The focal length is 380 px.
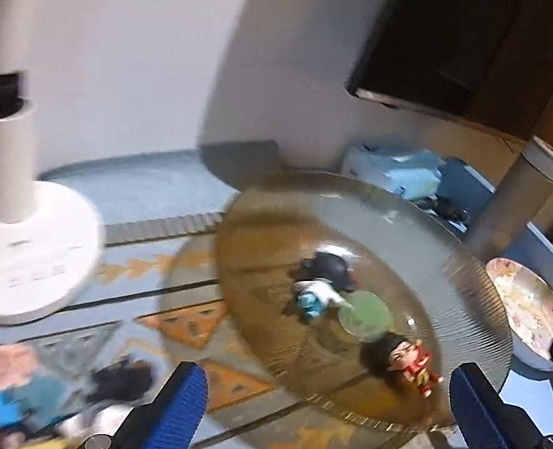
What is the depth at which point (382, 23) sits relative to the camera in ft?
1.003

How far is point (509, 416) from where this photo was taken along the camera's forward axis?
0.072 m

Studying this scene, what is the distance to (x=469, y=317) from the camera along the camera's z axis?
1.108 feet

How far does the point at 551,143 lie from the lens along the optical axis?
24.91 inches

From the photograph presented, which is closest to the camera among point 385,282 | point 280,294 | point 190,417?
point 190,417

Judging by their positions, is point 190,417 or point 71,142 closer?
point 190,417

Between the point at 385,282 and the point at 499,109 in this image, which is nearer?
the point at 385,282

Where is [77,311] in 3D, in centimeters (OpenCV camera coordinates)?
(-15.7, 6.2, 26.4)

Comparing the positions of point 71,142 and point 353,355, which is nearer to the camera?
point 353,355

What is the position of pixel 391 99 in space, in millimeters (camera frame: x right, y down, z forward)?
(115, -131, 368)

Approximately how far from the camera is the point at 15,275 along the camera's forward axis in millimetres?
248

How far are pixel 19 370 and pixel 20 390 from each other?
0.017 meters

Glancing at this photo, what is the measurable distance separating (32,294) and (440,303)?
383mm

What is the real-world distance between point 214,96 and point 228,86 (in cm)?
1.8

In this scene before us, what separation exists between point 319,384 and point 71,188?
0.305 metres

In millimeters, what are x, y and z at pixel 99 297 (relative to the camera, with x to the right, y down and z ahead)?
(-144, 55, 281)

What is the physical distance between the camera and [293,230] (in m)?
0.373

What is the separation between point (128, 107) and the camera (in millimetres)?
359

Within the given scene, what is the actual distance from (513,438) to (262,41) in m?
0.401

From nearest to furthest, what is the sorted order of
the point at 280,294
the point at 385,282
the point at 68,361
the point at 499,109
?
the point at 68,361 → the point at 280,294 → the point at 385,282 → the point at 499,109

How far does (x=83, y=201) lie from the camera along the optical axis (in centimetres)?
32.8

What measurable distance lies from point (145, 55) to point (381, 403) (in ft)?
1.245

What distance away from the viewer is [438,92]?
0.392 m
